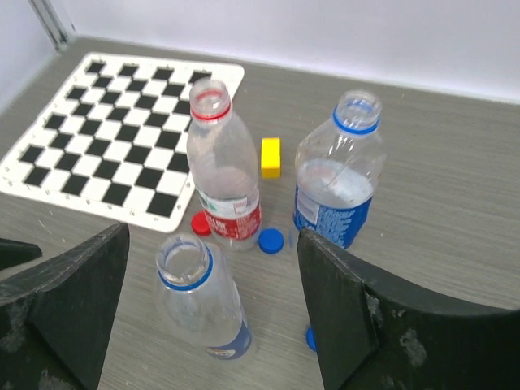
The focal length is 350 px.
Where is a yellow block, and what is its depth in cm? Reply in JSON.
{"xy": [270, 142], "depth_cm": 48.6}
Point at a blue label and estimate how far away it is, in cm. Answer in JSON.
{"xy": [336, 223], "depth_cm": 30.5}
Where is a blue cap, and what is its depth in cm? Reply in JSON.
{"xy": [272, 241], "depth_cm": 41.8}
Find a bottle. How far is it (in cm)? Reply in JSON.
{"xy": [341, 154], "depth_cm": 25.4}
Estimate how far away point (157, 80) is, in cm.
63.5
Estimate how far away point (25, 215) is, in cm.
50.8
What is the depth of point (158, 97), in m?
0.61
